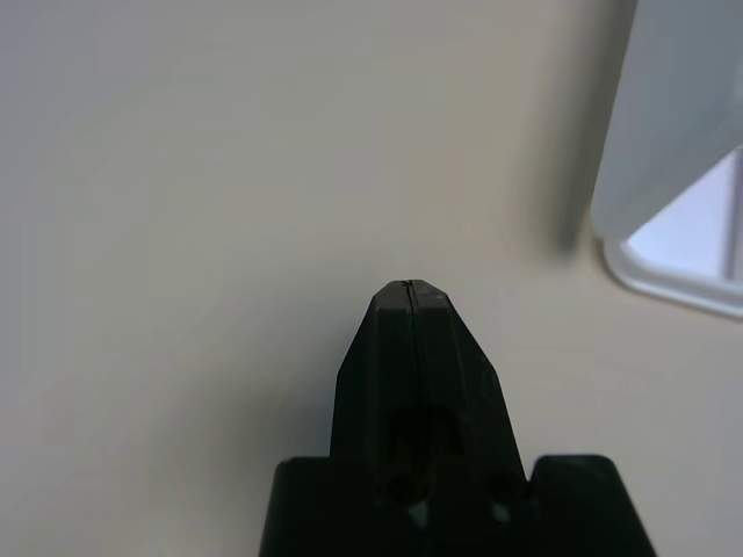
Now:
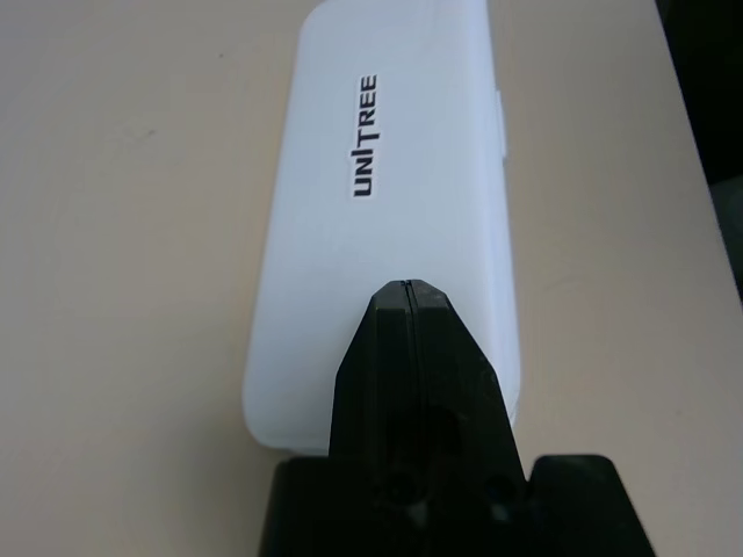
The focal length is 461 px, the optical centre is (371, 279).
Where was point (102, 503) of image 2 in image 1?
[463, 288]
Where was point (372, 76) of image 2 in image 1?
out of view
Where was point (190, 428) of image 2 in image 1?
[545, 249]
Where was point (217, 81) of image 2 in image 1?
out of view
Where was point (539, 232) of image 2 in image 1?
out of view
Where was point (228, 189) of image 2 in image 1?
[579, 58]
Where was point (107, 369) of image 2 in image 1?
[465, 185]
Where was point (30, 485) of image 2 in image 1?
[399, 259]
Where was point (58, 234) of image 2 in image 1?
[417, 68]
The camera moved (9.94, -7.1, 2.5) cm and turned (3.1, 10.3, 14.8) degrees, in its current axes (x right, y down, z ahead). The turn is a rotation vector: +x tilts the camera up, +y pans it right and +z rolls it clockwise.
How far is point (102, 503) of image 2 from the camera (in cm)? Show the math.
Match in image 1: (463, 288)
Lens distortion: small
Without the rotation = (463, 288) rotated by (-3.1, -10.3, -14.8) degrees = (382, 300)
Shift in x = 382 - 102 = 280 px
Pixels from centre = 382 - 371 = 11 px
Depth = (focal length * move right - pixels from centre * move ahead) / shift = (461 * 9.94 - 11 * 2.5) / 280 = (4582.34 - 27.5) / 280 = 4554.84 / 280 = 16.3 cm
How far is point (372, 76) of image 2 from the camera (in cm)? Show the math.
Match in image 1: out of view, so can't triangulate
Estimated depth: about 17.5 cm
